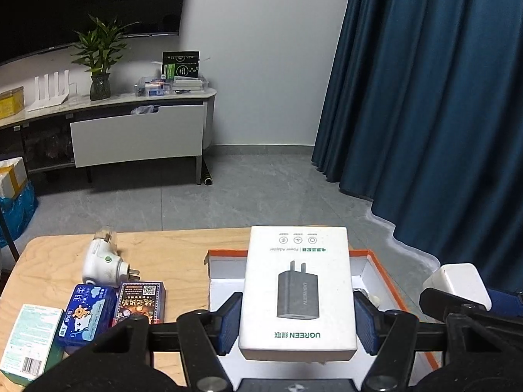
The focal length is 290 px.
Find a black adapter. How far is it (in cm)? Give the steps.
Position in the image: (298, 288)
Edges: (278, 290), (317, 290)
Apparent span = 317 − 278 = 39 px
True span ≈ 1.9 cm
Distance from the camera = focal length × true span ÷ apparent span = 290 × 1.9 ÷ 39 = 14.1 cm
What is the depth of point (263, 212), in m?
1.230
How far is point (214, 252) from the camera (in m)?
0.344
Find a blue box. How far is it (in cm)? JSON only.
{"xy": [90, 309], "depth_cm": 24.5}
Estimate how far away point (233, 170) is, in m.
1.530
